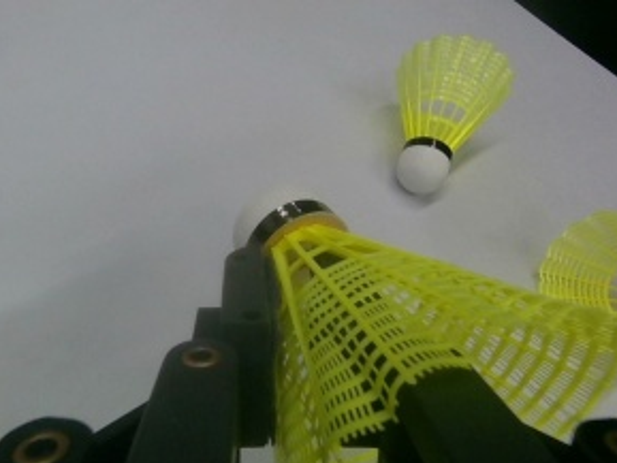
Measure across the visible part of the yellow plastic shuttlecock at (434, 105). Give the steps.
True size ≈ 5.2 cm
Edges: (398, 78), (471, 133)
Apparent size = √((471 − 398)² + (133 − 78)²) = 91 px
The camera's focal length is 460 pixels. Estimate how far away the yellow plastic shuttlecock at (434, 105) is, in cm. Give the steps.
Distance from the camera = focal length × true size ÷ apparent size = 460 × 5.2 ÷ 91 = 26.3 cm
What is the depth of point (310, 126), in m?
0.268
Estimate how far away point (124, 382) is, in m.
0.167
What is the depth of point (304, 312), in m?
0.087
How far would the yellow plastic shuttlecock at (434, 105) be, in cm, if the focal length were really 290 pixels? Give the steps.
Distance from the camera = focal length × true size ÷ apparent size = 290 × 5.2 ÷ 91 = 16.6 cm
